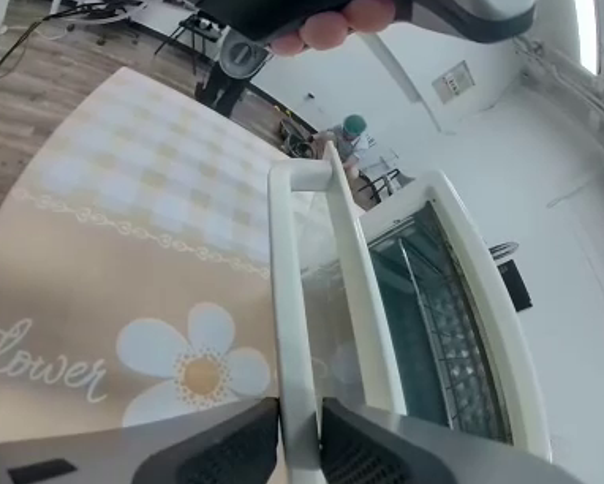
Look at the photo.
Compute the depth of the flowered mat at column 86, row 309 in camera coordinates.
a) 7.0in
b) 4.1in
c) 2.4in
a) 7.0in
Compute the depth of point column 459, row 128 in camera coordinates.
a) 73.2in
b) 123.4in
b) 123.4in
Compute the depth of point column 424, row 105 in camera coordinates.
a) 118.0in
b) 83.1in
a) 118.0in
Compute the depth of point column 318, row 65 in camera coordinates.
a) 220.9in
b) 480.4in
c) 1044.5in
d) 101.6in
d) 101.6in
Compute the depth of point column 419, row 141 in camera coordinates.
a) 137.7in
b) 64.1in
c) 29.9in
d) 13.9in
a) 137.7in
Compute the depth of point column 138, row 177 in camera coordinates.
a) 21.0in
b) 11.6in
b) 11.6in
